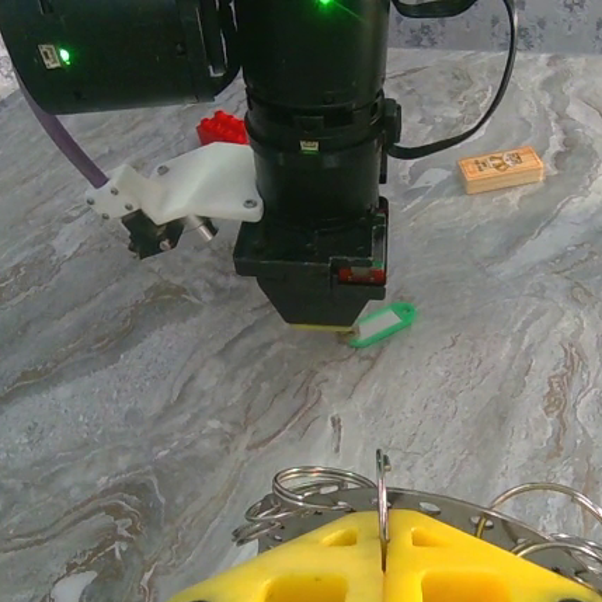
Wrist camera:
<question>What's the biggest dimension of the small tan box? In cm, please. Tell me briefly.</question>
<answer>close to 6.2 centimetres</answer>
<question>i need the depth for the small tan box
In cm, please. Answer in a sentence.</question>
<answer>It's about 41.5 centimetres away.</answer>
